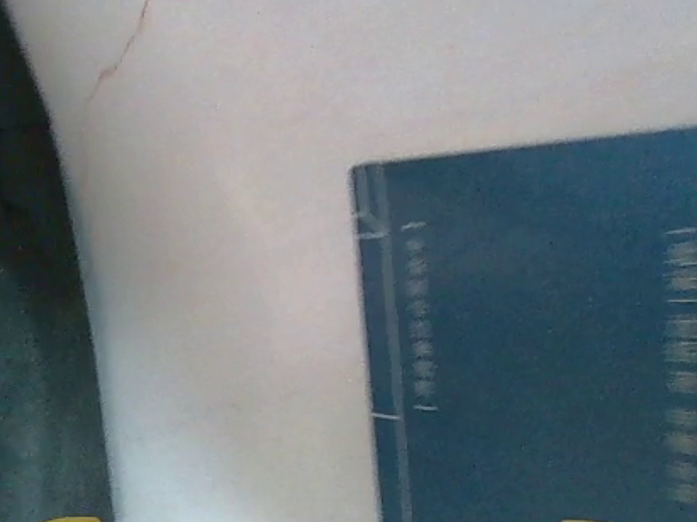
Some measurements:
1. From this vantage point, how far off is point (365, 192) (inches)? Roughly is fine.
7in
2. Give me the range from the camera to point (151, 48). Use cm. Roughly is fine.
22cm
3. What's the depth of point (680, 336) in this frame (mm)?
139mm
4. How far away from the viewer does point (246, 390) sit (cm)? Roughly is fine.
22cm
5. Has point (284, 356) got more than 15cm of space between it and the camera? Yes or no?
Yes
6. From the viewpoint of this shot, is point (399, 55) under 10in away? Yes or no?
Yes
